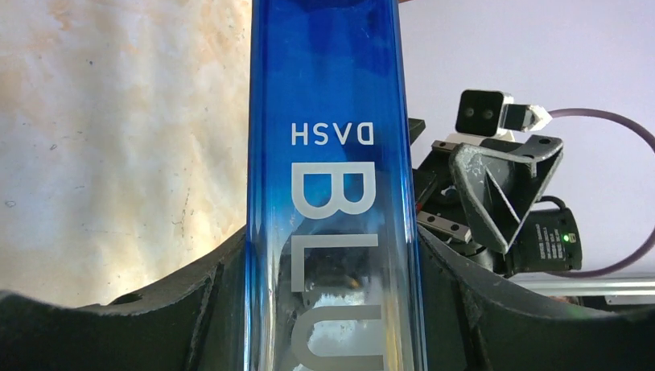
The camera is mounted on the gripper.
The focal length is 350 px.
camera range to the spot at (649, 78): 0.59m.
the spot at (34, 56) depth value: 0.14m.
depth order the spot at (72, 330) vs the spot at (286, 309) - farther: The spot at (286, 309).
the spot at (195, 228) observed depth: 0.23m.
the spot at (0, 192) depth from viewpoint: 0.13m.
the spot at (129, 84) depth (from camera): 0.19m.
